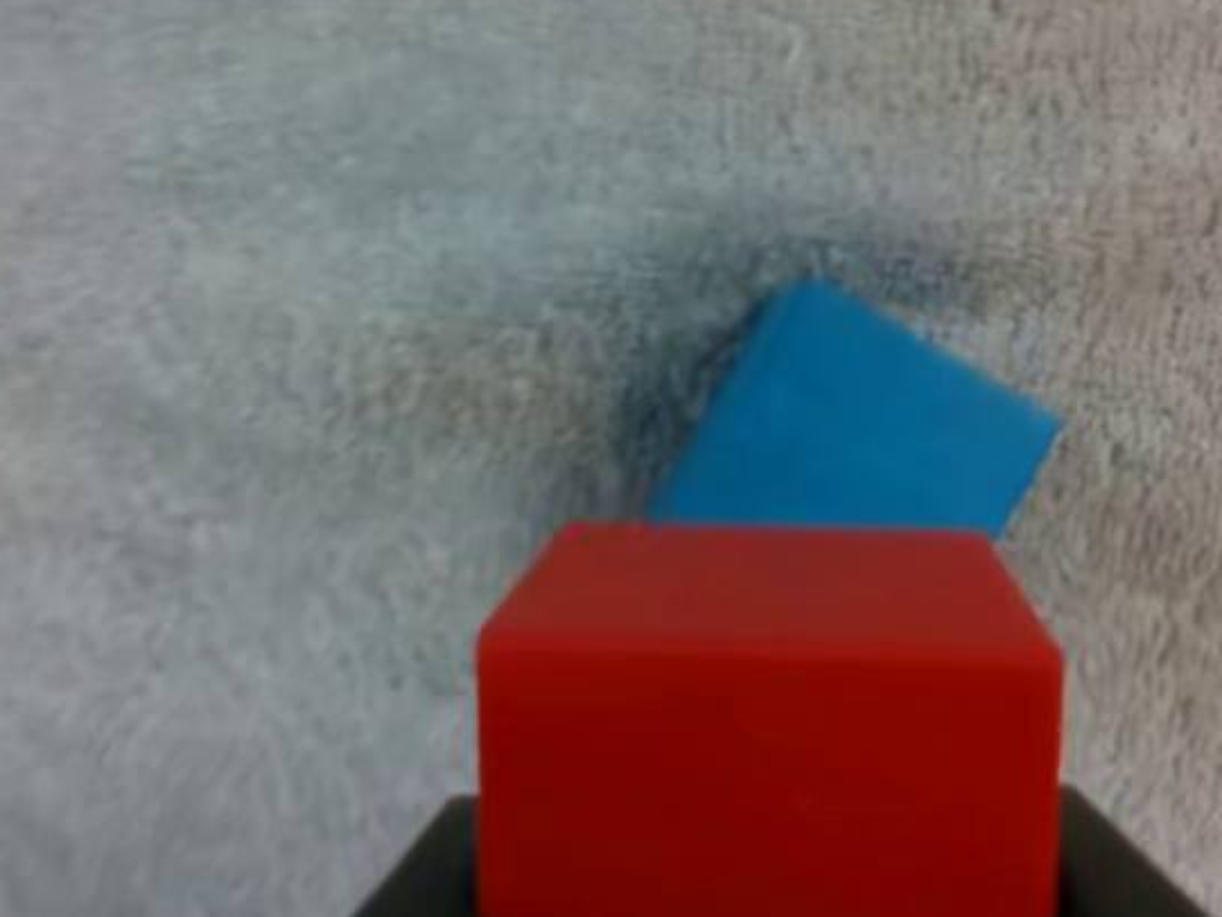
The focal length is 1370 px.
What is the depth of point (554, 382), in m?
0.218
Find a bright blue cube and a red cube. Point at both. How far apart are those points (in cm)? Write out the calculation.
Bright blue cube: pixel (845, 421), depth ≈ 18.3 cm
Red cube: pixel (769, 746), depth ≈ 8.8 cm
Gap in the image plane ≈ 2.9 cm
Depth gap = 18.3 - 8.8 = 9.5 cm
Straight-line distance = √(gap in the image plane² + depth gap²) = √(2.9² + 9.5²) = 9.9 cm
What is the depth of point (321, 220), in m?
0.211
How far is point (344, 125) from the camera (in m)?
0.209
